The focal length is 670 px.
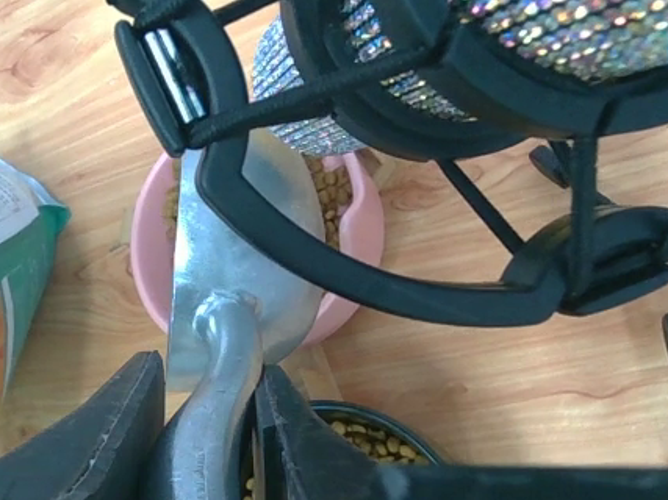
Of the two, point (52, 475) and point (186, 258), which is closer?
point (52, 475)

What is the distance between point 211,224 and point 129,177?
286 mm

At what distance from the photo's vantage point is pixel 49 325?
1.364 feet

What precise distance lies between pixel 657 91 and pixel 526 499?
0.06 meters

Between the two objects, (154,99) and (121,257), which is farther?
(121,257)

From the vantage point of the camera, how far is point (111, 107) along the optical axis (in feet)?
1.44

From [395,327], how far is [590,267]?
0.24 m

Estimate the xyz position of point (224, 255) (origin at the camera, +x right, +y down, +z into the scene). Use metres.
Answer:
(-0.026, 0.001, 0.156)

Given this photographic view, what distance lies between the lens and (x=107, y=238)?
1.361 ft

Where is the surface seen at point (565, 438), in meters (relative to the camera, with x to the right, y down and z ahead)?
(0.098, 0.081, 0.300)

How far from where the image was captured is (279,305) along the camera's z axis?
162mm

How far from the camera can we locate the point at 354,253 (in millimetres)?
299

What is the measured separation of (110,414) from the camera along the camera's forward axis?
0.10 m

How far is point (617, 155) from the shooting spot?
1.053ft

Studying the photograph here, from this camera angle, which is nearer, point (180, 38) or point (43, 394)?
point (180, 38)

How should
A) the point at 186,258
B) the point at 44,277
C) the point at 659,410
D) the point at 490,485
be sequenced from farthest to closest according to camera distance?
the point at 44,277, the point at 659,410, the point at 186,258, the point at 490,485

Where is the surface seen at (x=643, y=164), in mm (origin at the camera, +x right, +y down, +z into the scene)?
(132, -36, 317)

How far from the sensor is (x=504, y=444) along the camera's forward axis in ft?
1.01

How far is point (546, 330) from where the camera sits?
313 millimetres

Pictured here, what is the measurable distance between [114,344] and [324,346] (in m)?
0.14

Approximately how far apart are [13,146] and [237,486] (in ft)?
1.44

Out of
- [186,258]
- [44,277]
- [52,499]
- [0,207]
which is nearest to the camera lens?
[52,499]

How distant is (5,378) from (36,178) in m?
0.17
